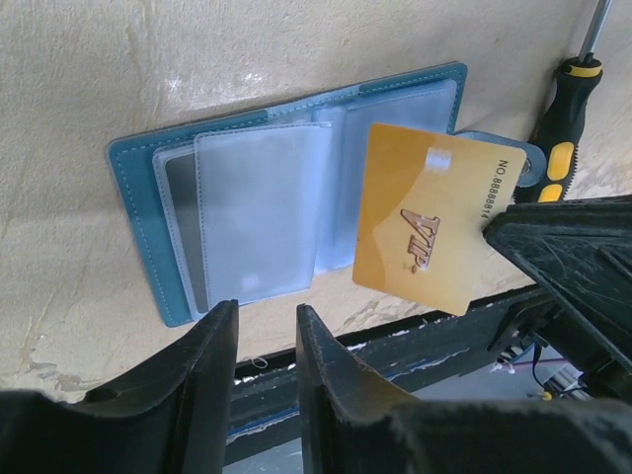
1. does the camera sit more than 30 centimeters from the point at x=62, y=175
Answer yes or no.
no
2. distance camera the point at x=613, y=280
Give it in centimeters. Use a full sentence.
The distance from the camera to the point at x=613, y=280 is 15.4 centimeters.
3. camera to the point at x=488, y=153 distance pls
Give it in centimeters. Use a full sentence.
The range from the camera to the point at x=488, y=153 is 14.9 centimeters.
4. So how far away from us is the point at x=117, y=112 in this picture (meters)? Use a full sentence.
In this image, the depth of the point at x=117, y=112 is roughly 0.133 meters.
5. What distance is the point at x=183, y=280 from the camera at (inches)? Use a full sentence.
The point at x=183, y=280 sits 7.3 inches from the camera.
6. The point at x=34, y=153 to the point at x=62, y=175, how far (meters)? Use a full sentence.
distance from the point at x=34, y=153 to the point at x=62, y=175 is roughly 0.011 meters
